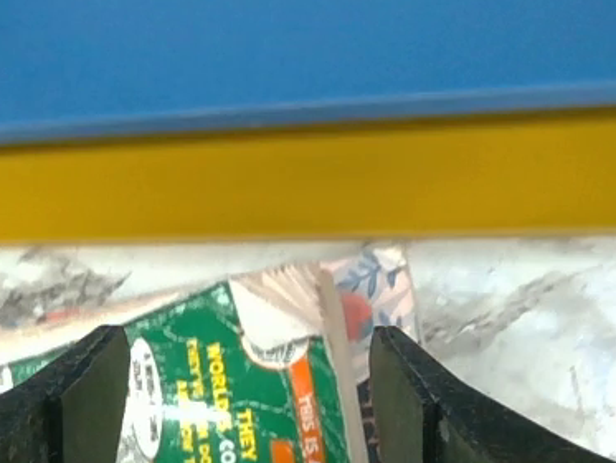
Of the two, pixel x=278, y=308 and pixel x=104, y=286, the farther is pixel x=104, y=286.
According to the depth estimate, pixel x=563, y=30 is 232 mm from the camera.
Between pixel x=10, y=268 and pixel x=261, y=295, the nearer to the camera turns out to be pixel x=261, y=295.
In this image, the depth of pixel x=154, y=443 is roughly 209 mm.
